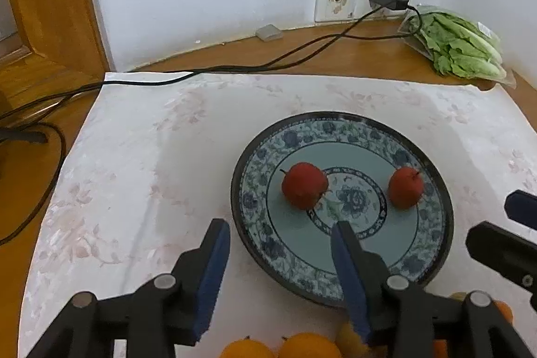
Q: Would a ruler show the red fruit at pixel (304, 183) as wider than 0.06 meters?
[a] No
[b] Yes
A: a
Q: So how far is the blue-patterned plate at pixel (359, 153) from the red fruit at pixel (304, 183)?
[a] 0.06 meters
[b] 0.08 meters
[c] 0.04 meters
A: b
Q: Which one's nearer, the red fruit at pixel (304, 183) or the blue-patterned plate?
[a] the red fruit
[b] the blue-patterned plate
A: a
